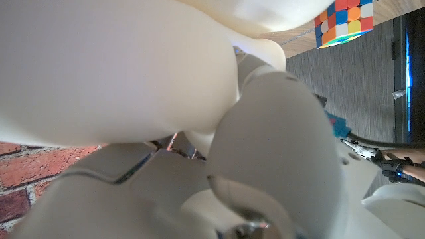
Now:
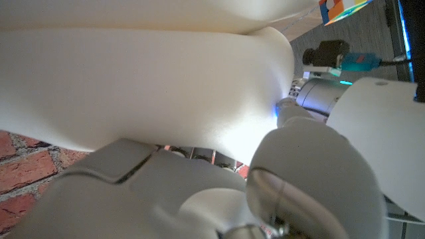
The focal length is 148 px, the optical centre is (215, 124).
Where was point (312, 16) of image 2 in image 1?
[310, 36]
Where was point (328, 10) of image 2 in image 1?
[322, 34]
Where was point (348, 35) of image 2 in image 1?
[353, 61]
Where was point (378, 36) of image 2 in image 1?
[382, 67]
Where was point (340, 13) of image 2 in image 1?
[333, 40]
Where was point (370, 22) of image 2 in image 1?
[375, 52]
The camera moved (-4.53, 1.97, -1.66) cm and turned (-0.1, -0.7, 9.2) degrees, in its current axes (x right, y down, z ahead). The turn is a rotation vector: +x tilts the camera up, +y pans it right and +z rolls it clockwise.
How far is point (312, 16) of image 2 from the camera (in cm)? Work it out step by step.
In image 1: (310, 36)
Lens distortion: small, but non-square pixels can throw off triangulation
Estimated depth ~ 41.5 cm
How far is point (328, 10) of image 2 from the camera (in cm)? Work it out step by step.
In image 1: (322, 34)
Lens distortion: small, but non-square pixels can throw off triangulation
Estimated depth ~ 28.8 cm
